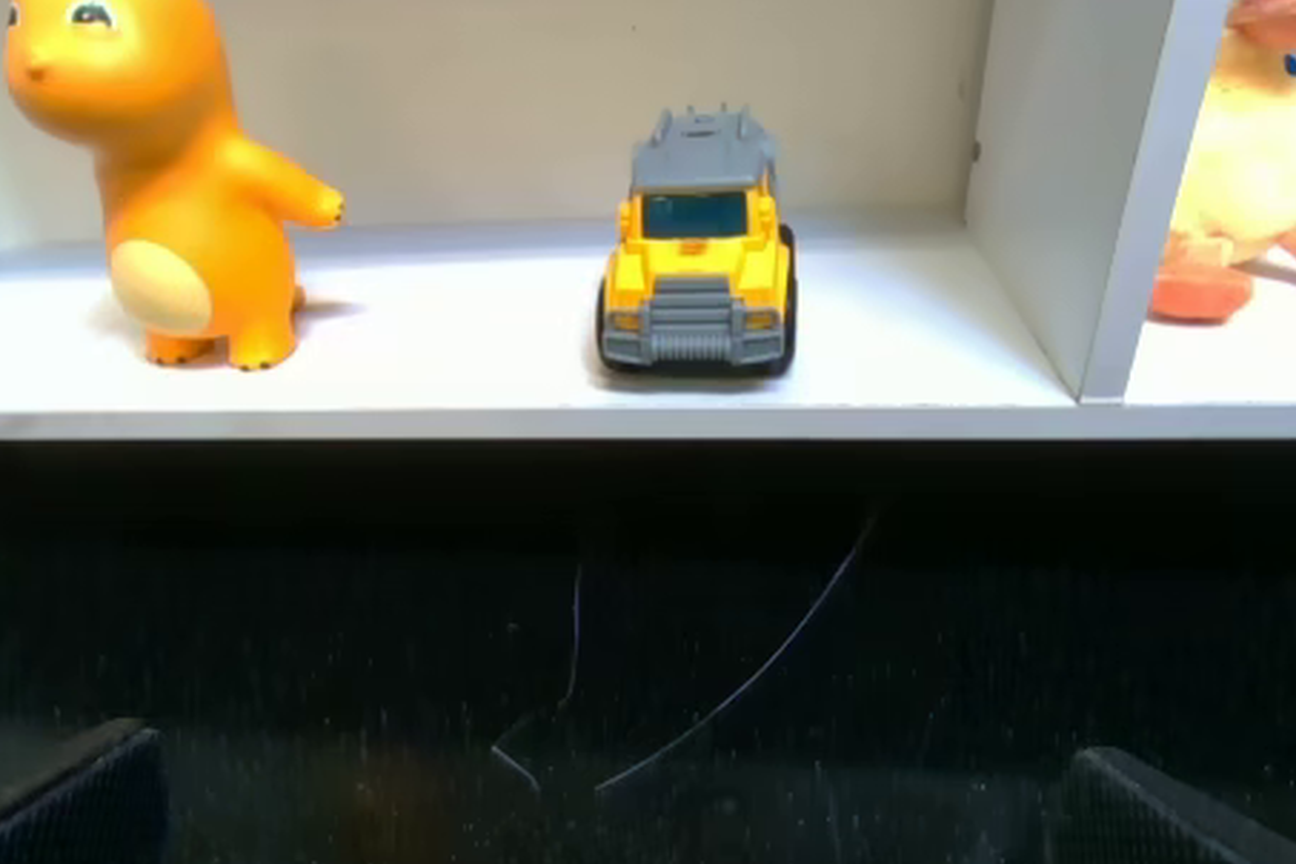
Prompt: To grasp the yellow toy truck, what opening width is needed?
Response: 2.1 in

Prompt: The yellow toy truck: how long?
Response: 3.2 in

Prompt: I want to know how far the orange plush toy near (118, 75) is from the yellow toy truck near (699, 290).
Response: 7.6 in

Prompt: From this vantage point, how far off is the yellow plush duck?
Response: 12.2 in

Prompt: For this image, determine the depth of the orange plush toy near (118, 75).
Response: 11.3 in

